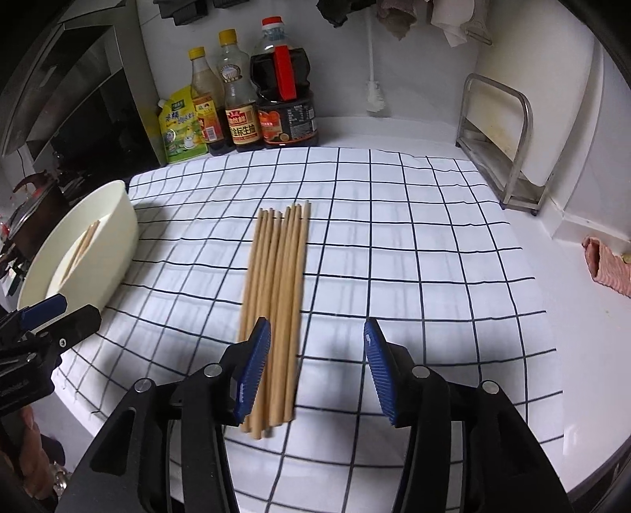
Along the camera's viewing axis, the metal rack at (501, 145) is 9.6 inches out.
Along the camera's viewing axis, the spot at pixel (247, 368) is 3.1 inches out.
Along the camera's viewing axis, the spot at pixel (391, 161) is 12.7 inches out.
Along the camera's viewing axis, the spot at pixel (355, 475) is 4.5 inches out.
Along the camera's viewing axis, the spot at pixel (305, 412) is 5.9 inches out.
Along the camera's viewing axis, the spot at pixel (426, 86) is 12.9 inches out.
